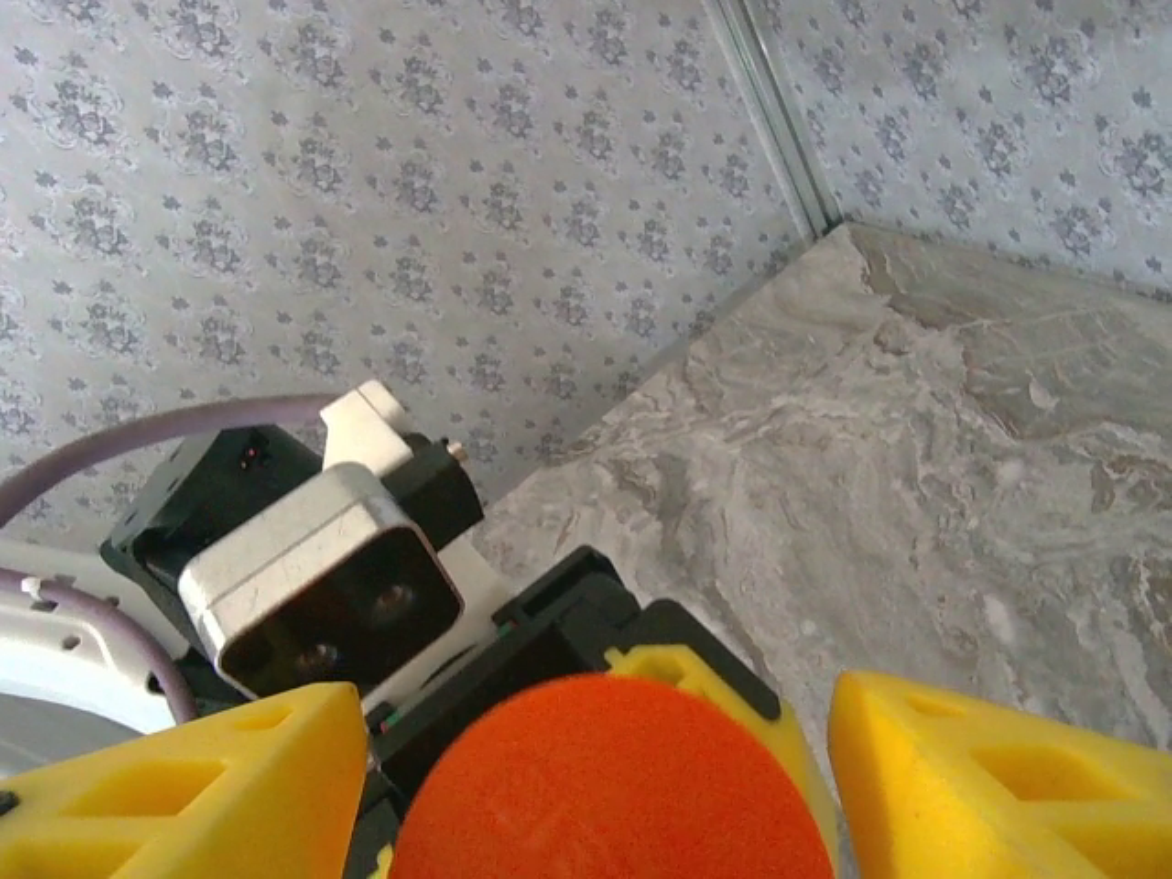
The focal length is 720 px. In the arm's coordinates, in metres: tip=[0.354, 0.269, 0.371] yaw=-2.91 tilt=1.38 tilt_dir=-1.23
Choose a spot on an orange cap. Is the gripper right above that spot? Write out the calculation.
Orange cap: pixel (614, 779)
Where the gripper would land: (596, 711)
Gap right in the picture: about 0.004 m
Gap up in the picture: about -0.012 m
Picture right, in the arm's axes = (cos(yaw), sin(yaw)) = (cos(-2.91), sin(-2.91)) = (-0.973, -0.230)
Picture up, in the arm's axes = (-sin(yaw), cos(yaw)) = (0.230, -0.973)
Move = gap right * picture right + gap up * picture up = 0.004 * (-0.973, -0.230) + (-0.012) * (0.230, -0.973) = (-0.007, 0.011) m
New position = tip + move = (0.354, 0.269) + (-0.007, 0.011) = (0.347, 0.280) m
Distance to move = sqrt((-0.007)^2 + 0.011^2) = 0.013 m
Lined up (within 0.02 m)? 0.013 < 0.02, so yes
